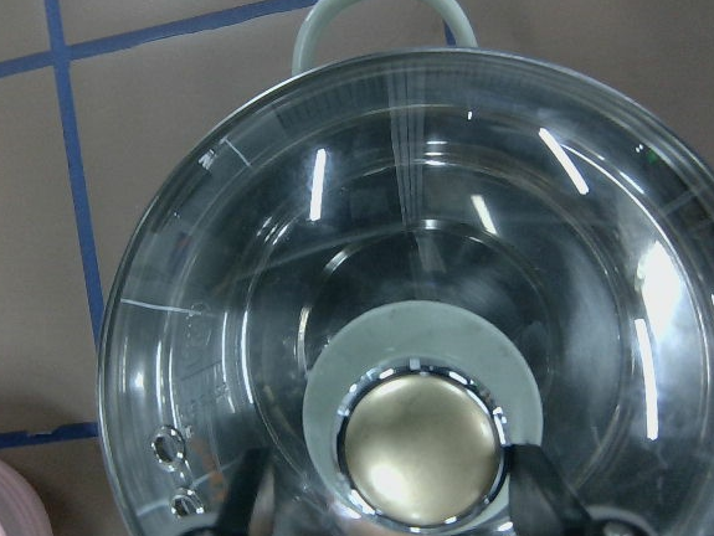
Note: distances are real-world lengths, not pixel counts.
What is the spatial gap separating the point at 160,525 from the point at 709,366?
0.666 feet

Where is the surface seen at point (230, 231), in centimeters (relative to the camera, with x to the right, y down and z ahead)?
(-4.9, -1.4, 22.2)

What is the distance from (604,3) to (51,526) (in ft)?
1.497

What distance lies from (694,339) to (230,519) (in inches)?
6.64

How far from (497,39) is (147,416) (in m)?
0.268

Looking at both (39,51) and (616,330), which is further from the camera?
(39,51)

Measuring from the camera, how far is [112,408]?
0.209 meters

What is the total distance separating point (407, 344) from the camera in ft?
0.524

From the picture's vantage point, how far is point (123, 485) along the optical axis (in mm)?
207

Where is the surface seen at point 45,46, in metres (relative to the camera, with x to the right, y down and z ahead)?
(-0.197, -0.141, 0.358)

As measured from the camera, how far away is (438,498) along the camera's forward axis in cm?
14.5

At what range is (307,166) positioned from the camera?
21.9 centimetres

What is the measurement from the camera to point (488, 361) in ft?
0.521

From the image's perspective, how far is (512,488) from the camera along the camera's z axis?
15.3cm

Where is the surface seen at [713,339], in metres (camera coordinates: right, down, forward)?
(0.123, 0.025, 0.199)

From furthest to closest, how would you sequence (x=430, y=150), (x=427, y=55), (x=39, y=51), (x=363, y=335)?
(x=39, y=51)
(x=430, y=150)
(x=427, y=55)
(x=363, y=335)

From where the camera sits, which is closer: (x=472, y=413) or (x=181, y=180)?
(x=472, y=413)

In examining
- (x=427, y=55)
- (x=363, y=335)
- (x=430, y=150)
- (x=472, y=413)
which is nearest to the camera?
(x=472, y=413)

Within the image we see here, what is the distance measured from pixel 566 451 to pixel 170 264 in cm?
16.8

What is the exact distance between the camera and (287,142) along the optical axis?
0.212 meters

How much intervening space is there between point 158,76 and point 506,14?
8.26 inches

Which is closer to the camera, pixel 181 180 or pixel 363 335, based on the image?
pixel 363 335

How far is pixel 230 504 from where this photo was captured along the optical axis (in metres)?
0.124
